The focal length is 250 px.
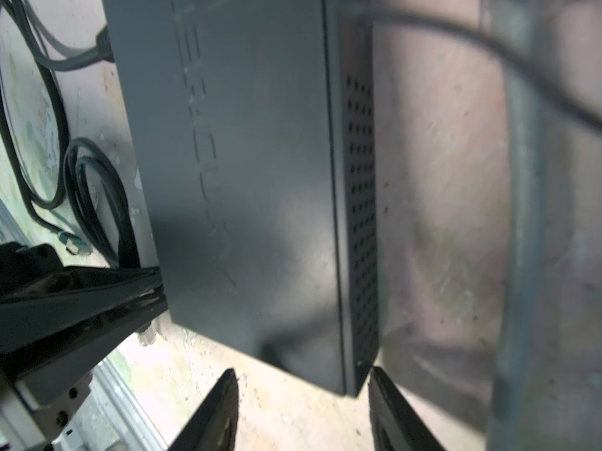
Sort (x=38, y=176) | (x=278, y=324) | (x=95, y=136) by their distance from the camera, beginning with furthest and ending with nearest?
(x=38, y=176), (x=95, y=136), (x=278, y=324)

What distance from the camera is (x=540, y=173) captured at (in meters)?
0.062

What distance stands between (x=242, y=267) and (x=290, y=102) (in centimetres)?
5.2

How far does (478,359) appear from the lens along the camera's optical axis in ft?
0.256

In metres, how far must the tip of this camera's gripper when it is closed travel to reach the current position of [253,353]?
0.019

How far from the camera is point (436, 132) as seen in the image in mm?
72

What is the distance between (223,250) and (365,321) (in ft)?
0.178

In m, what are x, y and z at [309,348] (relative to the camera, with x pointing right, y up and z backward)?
(0.003, -0.037, -0.081)

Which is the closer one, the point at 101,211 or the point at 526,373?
the point at 526,373

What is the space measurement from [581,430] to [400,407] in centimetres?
4.9

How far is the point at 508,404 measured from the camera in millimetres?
69

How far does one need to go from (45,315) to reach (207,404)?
0.310ft

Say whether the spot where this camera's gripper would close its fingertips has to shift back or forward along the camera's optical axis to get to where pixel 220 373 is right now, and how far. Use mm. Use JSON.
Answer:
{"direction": "forward", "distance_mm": 70}

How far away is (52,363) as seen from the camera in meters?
0.111

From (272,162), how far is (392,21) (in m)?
0.049

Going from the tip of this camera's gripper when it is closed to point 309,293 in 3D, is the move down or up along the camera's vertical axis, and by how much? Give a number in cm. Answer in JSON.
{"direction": "up", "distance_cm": 3.5}

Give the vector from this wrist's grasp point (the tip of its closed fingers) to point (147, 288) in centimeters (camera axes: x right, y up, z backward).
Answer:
(-8.2, 2.1, -4.5)

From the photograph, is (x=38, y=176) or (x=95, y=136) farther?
(x=38, y=176)

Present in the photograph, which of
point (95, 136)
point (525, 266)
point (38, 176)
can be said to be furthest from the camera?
point (38, 176)

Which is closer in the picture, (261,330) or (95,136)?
(261,330)

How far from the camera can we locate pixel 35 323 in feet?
0.352

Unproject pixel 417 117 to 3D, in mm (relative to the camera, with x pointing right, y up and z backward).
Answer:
(33, 29, -74)

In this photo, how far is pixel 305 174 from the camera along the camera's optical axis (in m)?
0.069

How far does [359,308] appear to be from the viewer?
0.077m

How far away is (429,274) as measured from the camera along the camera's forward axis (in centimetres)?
8.1

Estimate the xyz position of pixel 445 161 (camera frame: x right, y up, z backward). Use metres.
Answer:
(0.041, 0.017, -0.073)
